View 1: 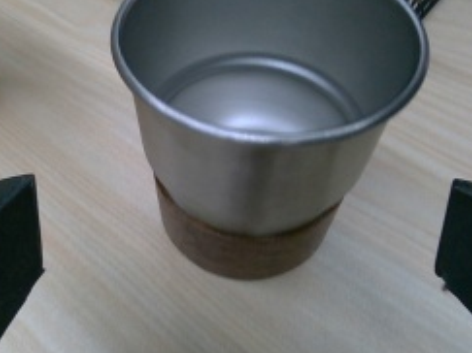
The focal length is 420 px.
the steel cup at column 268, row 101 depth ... 5.9 inches
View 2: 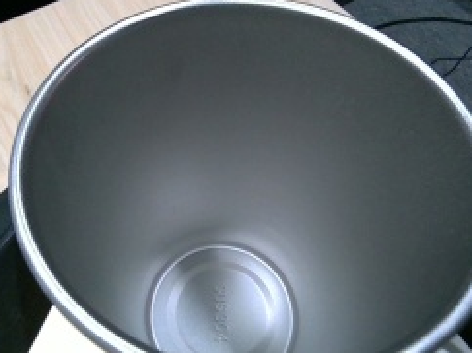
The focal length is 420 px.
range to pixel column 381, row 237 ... 3.7 inches
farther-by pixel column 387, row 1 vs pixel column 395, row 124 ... 53.7 inches
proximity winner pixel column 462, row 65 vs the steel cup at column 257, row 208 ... the steel cup at column 257, row 208
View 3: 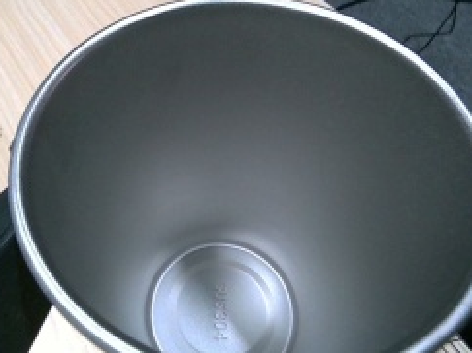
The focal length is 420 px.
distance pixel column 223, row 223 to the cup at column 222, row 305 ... 0.9 inches
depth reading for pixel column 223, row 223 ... 5.0 inches
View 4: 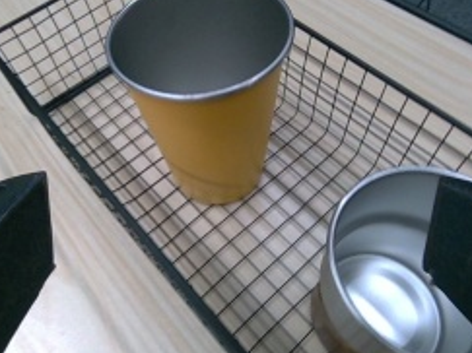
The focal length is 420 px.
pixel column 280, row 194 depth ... 10.7 inches
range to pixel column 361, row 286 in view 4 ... 9.2 inches
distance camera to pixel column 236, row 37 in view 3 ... 3.6 inches
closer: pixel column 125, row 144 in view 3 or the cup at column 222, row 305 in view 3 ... pixel column 125, row 144 in view 3
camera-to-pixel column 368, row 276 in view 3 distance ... 3.8 inches
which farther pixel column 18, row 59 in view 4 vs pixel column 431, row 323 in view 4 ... pixel column 18, row 59 in view 4
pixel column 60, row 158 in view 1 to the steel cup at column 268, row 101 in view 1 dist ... 3.8 inches
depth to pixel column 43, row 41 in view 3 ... 14.2 inches
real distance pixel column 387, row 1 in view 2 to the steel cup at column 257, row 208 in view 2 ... 60.8 inches
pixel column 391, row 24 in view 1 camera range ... 4.6 inches
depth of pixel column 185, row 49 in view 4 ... 9.2 inches
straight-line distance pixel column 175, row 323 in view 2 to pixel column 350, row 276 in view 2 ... 1.9 inches
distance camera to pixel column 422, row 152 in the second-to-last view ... 3.4 inches
